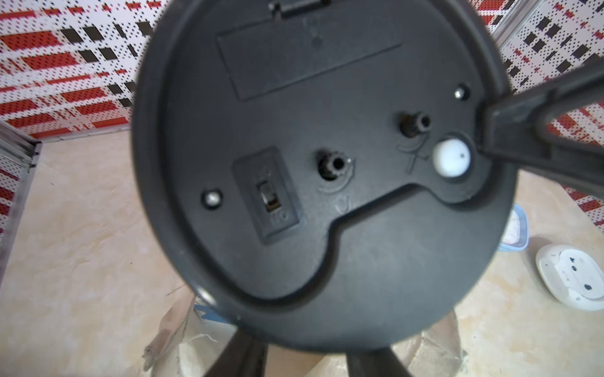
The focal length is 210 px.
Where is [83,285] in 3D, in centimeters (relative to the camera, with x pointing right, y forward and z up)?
(-35.0, 35.0, -14.6)

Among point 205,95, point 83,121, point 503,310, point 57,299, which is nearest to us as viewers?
point 205,95

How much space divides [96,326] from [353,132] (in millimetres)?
468

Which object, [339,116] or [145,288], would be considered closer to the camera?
[339,116]

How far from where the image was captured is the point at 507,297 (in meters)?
0.383

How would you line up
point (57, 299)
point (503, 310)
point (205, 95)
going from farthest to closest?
point (503, 310)
point (57, 299)
point (205, 95)

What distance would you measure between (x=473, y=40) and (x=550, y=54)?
77.2cm

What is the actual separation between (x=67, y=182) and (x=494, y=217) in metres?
0.632

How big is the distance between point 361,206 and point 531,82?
0.834 meters

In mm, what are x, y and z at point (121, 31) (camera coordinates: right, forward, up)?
(-315, 376, 257)

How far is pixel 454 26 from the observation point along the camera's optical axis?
0.214ft

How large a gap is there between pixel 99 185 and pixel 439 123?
57.0 cm

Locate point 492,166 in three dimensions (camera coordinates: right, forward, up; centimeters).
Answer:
(6.2, 6.9, 0.7)

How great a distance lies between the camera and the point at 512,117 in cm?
6.4

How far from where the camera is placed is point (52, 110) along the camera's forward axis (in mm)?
449

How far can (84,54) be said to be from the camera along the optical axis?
38.6 centimetres

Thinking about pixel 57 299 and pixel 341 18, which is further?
pixel 57 299

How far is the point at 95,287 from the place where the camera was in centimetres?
35.1

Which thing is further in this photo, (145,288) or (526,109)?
(145,288)

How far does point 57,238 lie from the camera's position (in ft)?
1.245

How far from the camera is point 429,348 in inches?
6.90

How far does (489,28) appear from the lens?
579 millimetres
